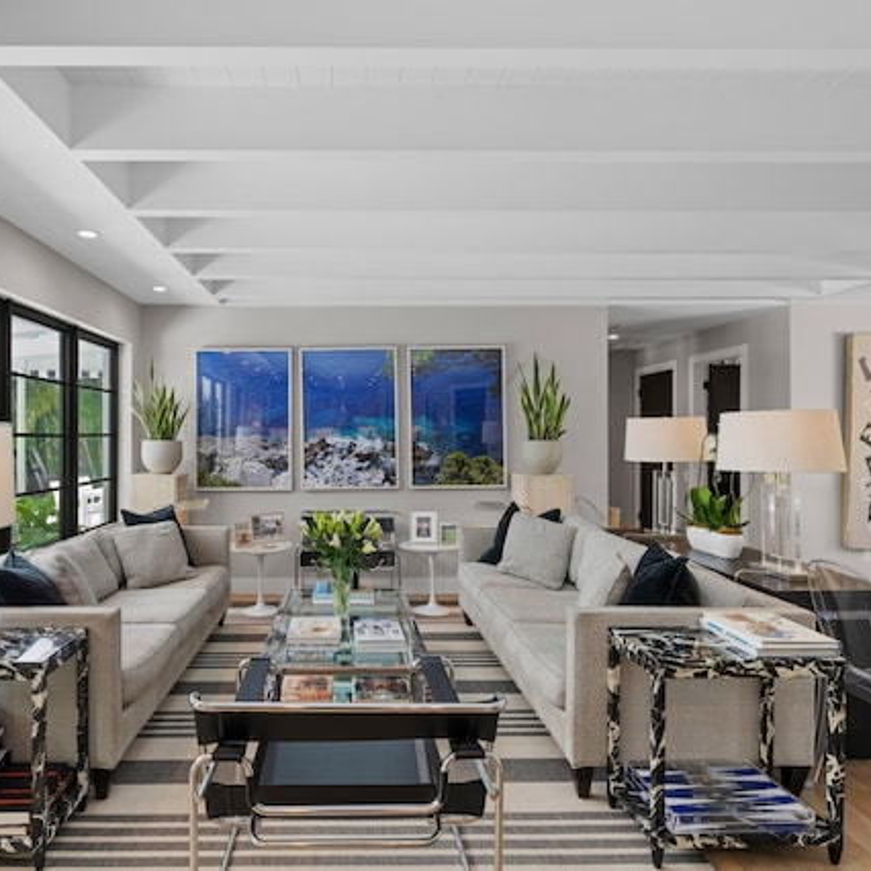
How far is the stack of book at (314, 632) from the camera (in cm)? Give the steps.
Edges: (286, 630), (343, 630)
True span ≈ 25.8 cm
Apparent span = 343 - 286 = 57 px
Focal length ≈ 690 px
Depth = focal length * true span / apparent span = 690 * 25.8 / 57 = 312.3 cm
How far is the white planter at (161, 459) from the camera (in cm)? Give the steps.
Edges: (140, 456), (182, 456)
True span ≈ 32.3 cm
Apparent span = 182 - 140 = 42 px
Depth = focal length * true span / apparent span = 690 * 32.3 / 42 = 530.6 cm
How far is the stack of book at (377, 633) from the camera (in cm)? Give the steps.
Edges: (352, 635), (405, 635)
True span ≈ 23.7 cm
Apparent span = 405 - 352 = 53 px
Depth = focal length * true span / apparent span = 690 * 23.7 / 53 = 308.5 cm
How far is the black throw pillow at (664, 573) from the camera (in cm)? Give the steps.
Edges: (619, 600), (700, 600)
True span ≈ 32.0 cm
Apparent span = 700 - 619 = 81 px
Depth = focal length * true span / apparent span = 690 * 32.0 / 81 = 272.6 cm
